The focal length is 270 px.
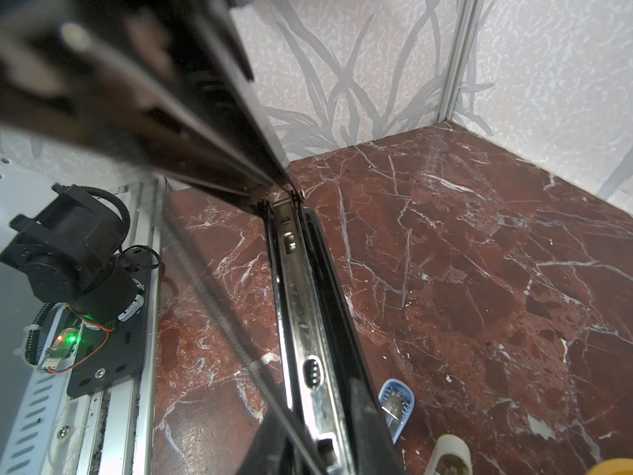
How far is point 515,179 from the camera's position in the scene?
49.9cm

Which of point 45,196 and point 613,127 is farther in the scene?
point 613,127

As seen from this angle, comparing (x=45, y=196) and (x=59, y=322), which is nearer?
(x=45, y=196)

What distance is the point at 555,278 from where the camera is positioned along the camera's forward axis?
346 mm

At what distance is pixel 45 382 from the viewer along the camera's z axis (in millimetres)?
294

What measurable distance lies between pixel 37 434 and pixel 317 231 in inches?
14.30

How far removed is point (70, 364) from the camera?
304 millimetres

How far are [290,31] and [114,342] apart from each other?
561 millimetres

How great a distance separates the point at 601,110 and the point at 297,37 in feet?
1.803

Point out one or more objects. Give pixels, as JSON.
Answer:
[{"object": "metal channel", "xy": [296, 287]}]

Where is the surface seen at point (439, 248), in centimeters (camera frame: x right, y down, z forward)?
(18.2, 1.6, 39.5)

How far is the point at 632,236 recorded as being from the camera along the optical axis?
38.8 centimetres

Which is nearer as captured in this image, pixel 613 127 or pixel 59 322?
pixel 59 322

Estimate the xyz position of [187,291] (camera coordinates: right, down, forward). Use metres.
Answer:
(-0.177, 0.070, 0.369)

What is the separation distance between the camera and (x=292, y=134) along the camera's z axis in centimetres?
63.8

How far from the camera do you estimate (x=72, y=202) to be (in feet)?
0.870

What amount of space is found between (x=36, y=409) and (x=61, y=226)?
18.6 cm

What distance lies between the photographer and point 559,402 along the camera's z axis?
0.252m
